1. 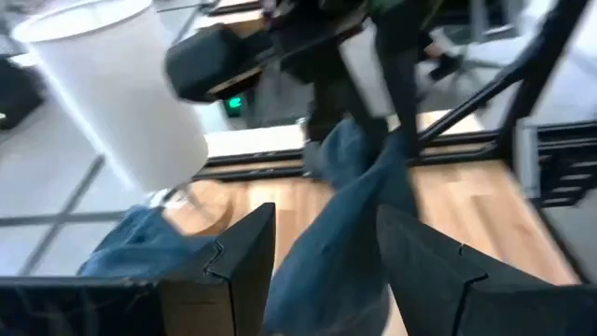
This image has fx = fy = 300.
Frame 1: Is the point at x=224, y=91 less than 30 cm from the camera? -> Yes
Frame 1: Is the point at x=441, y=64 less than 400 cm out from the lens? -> Yes
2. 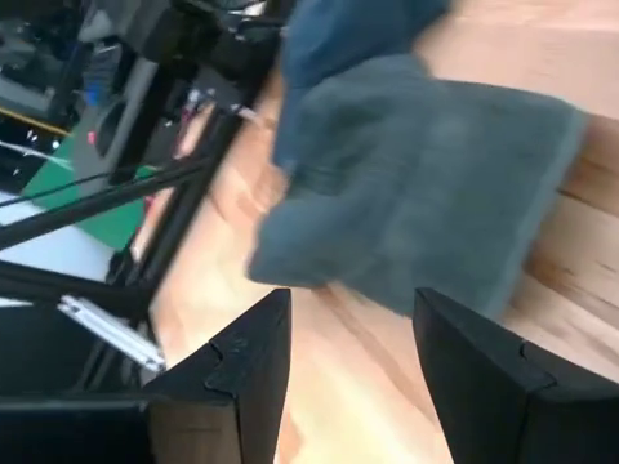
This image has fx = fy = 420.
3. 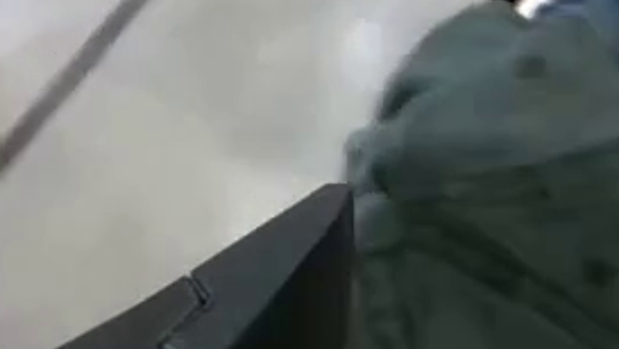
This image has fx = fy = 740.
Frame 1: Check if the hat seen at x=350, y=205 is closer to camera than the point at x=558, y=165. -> Yes
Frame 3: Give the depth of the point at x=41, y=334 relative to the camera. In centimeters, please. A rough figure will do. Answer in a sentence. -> I'd estimate 161 cm.
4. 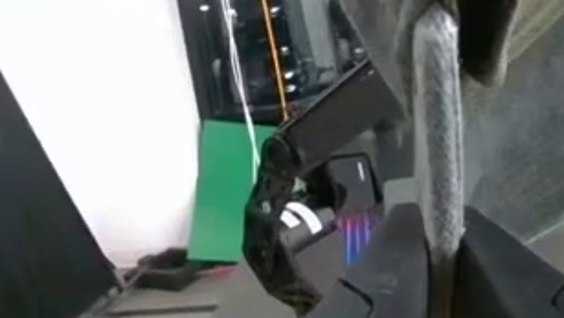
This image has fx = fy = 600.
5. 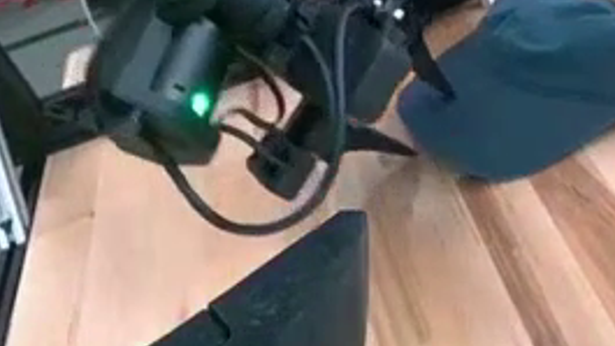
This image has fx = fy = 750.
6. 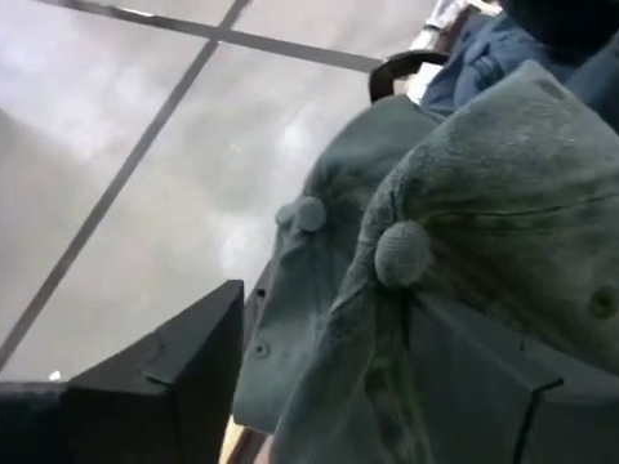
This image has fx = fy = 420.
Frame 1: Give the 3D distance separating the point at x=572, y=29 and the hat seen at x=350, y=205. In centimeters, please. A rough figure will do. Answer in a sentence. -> It's about 56 cm.
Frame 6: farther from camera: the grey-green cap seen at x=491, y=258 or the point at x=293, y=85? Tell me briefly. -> The point at x=293, y=85, by depth.
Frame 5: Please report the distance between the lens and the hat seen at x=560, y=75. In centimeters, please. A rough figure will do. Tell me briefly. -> Roughly 47 cm.
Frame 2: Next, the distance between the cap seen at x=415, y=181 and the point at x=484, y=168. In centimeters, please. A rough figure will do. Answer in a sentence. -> They're about 4 cm apart.
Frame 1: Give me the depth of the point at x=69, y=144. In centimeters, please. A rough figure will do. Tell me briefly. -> 267 cm from the camera.
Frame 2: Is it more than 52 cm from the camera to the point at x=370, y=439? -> No
